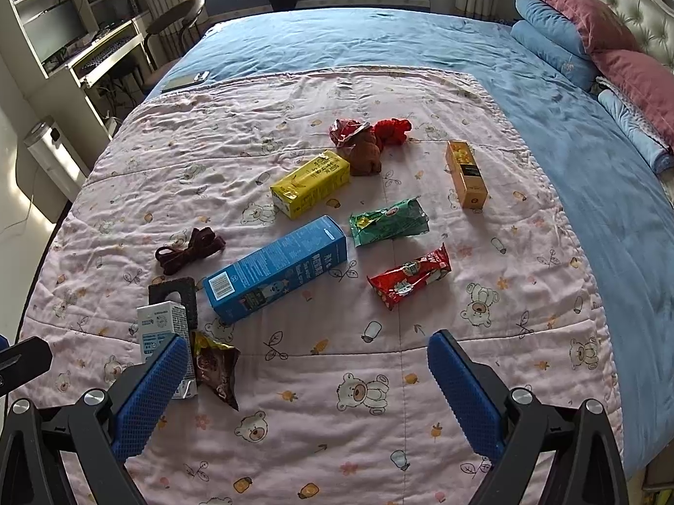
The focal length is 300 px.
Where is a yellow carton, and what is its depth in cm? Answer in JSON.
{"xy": [325, 172], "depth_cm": 43.2}
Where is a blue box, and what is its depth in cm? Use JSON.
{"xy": [260, 278], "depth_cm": 33.4}
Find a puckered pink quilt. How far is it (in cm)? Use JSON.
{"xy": [317, 468], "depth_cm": 25.8}
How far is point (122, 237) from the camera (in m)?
0.454
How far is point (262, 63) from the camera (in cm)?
78.4
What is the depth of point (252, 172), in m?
0.506
